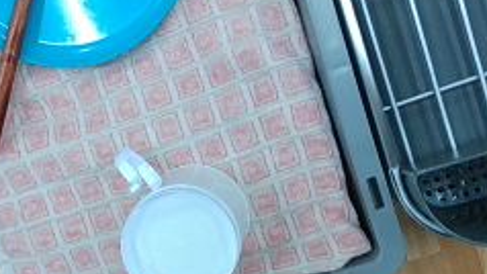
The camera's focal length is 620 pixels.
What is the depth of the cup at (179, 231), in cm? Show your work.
Actual span ≈ 6.4 cm
Edges: (127, 221), (239, 244)
Span in pixels = √((239 - 127)² + (244 - 221)²) = 114 px
Depth = focal length · actual span / span in pixels = 620 · 6.4 / 114 = 34.8 cm
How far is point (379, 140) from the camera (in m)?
0.379
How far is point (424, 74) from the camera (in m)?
0.449
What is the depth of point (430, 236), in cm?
50.4
